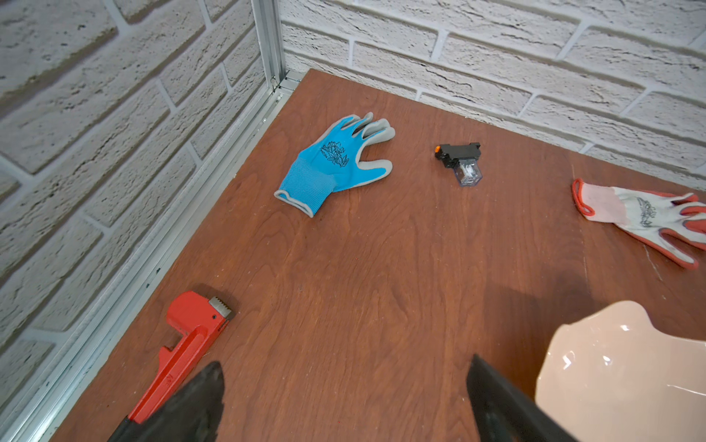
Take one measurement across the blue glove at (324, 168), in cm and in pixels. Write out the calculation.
Physical size ≈ 22.0 cm
Opposite edges: (275, 196), (394, 130)
Apparent size = √((394 - 275)² + (196 - 130)²) = 136 px
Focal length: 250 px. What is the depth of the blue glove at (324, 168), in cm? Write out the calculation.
Distance from the camera = focal length × physical size / apparent size = 250 × 22.0 / 136 = 40.4 cm
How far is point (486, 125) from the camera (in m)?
0.479
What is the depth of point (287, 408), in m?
0.247
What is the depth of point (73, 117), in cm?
23.4
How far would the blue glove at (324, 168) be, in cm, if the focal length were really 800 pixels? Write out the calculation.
Distance from the camera = focal length × physical size / apparent size = 800 × 22.0 / 136 = 129.4 cm
